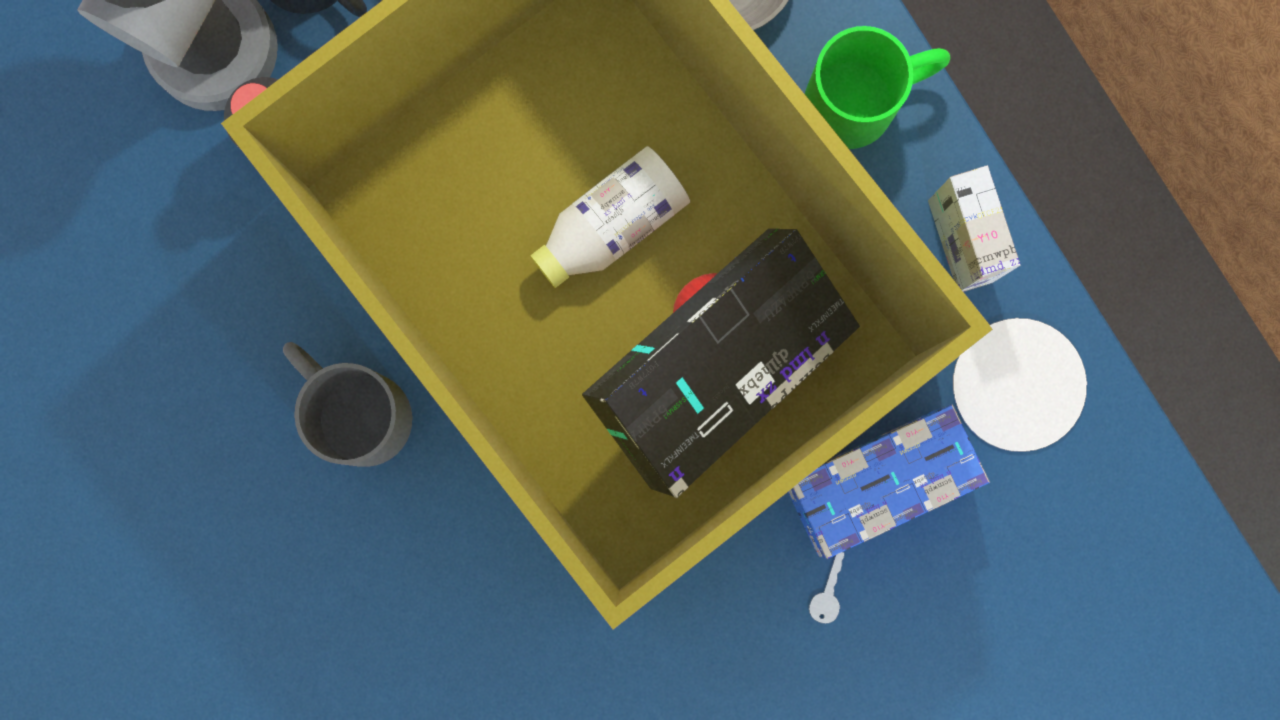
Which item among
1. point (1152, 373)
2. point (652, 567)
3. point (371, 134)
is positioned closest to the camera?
point (652, 567)

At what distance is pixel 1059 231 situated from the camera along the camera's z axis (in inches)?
79.87

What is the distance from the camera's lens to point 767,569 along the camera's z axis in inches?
50.55

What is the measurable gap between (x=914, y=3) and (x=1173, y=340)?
49.8cm

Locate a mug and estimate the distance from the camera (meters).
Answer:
(349, 412), 1.289 meters

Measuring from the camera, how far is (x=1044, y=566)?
4.213 ft

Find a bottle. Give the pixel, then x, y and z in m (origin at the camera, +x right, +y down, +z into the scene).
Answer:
(611, 218), at (-0.021, -0.102, 1.250)

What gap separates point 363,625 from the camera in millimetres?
1281

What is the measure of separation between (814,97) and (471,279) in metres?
0.288

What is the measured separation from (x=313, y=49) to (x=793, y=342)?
0.433 m

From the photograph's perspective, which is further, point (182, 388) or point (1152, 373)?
point (1152, 373)

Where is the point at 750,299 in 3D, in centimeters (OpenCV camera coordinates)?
(7.6, -4.2, 119.2)

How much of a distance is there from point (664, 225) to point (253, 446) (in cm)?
34.9

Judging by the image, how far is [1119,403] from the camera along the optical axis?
4.245 feet

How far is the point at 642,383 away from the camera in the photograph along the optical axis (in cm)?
116.0

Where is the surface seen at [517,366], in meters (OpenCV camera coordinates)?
(-0.091, 0.005, 1.293)

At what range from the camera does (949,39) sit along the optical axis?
204.7cm

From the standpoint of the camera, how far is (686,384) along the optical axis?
117.5 centimetres

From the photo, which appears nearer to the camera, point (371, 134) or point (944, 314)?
point (944, 314)
